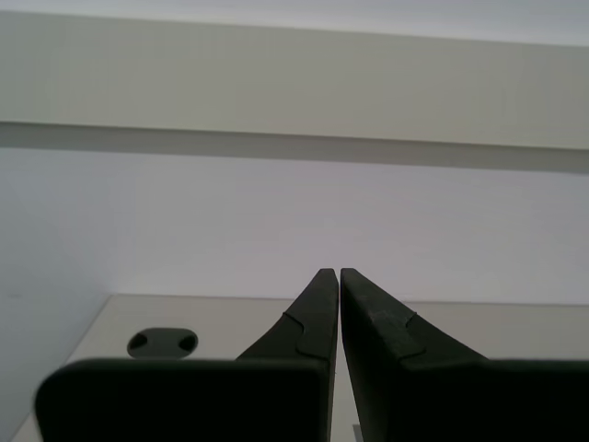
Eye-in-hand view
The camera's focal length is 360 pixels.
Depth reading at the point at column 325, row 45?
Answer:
40 centimetres
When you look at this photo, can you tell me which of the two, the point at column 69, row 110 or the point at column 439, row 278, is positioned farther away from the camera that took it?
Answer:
the point at column 439, row 278
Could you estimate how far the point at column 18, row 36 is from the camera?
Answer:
37 centimetres
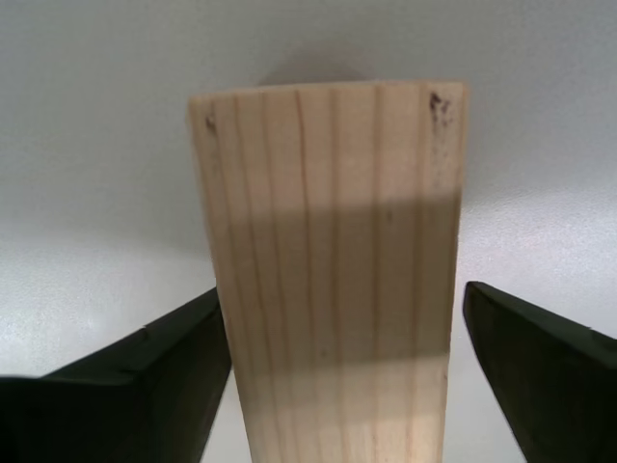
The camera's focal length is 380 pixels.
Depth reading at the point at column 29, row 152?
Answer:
11 centimetres
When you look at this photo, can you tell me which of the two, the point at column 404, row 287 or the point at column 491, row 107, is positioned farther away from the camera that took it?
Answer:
the point at column 491, row 107
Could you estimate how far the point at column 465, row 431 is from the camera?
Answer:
16 centimetres
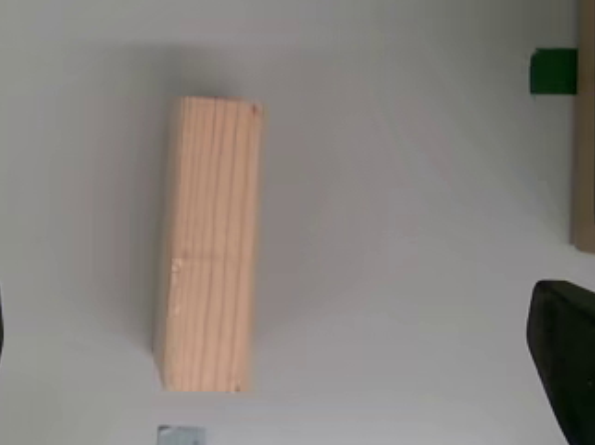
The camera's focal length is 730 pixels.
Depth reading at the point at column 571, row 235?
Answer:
41 centimetres
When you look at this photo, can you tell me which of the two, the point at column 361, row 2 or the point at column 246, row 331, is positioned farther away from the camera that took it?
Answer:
the point at column 361, row 2
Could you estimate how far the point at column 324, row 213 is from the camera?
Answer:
38 centimetres
